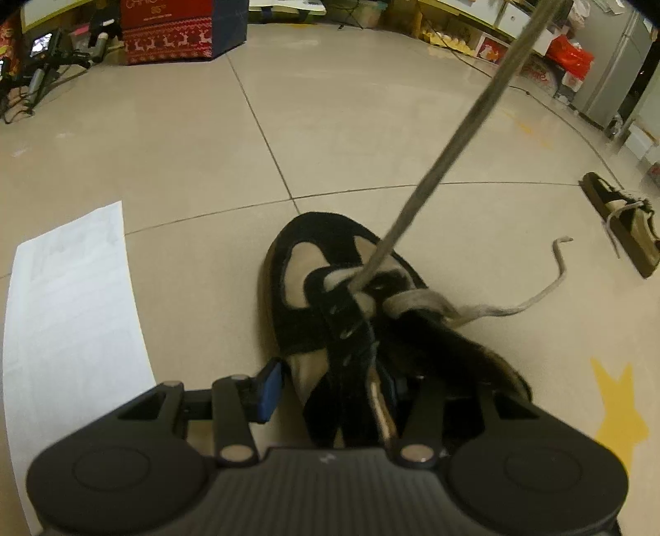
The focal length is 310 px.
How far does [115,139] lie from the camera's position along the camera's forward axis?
0.272 metres

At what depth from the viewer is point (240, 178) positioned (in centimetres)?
25.9

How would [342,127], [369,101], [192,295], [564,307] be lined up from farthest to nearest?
[369,101]
[342,127]
[564,307]
[192,295]

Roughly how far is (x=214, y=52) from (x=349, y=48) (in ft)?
1.122

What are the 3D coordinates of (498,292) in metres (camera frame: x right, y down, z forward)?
(0.150, 0.001, 0.243)

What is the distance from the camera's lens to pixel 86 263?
18.7cm

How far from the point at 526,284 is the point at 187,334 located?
0.294m

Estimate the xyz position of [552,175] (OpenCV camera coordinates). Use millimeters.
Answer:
(415, -213, 427)

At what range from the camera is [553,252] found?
297 mm

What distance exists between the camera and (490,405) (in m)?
0.075

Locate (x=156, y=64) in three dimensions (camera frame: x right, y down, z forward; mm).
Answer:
(-343, -452, 420)

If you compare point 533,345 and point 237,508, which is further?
point 533,345

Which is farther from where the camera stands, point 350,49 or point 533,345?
point 350,49

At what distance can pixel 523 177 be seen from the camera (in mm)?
378

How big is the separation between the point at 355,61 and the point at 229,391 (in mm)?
681

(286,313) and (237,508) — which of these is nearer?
(237,508)

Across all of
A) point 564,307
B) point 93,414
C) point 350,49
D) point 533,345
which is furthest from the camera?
point 350,49

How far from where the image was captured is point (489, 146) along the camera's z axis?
0.406m

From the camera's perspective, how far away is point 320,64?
475mm

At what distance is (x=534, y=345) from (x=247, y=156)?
32.0 cm

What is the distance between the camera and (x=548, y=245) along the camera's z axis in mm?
301

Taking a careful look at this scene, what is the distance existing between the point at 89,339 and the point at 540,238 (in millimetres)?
450

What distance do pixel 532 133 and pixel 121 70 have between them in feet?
3.034
